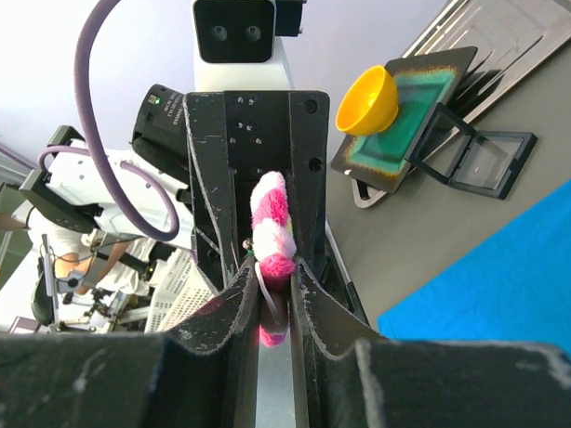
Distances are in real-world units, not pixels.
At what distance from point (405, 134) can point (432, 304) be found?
25.4cm

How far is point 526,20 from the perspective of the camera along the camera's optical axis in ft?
1.38

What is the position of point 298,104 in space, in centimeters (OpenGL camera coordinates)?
(0.7, 5.9, -19.5)

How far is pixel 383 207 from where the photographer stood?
1.687 feet

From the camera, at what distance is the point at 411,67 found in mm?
551

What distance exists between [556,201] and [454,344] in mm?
348

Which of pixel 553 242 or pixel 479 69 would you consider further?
pixel 479 69

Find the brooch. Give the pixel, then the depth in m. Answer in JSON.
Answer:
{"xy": [270, 216], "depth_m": 0.125}

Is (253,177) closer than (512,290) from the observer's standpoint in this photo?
Yes

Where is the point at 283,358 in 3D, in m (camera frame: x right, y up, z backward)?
(-0.004, -0.230, -0.575)

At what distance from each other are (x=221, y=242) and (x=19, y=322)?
3.25 metres

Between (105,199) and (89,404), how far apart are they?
0.43m

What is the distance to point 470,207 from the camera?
15.12 inches

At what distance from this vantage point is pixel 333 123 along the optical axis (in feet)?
2.50

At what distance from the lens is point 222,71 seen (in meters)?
0.20

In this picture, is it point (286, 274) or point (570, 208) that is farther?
point (570, 208)

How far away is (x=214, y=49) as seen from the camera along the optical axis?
197 millimetres

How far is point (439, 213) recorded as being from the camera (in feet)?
1.38
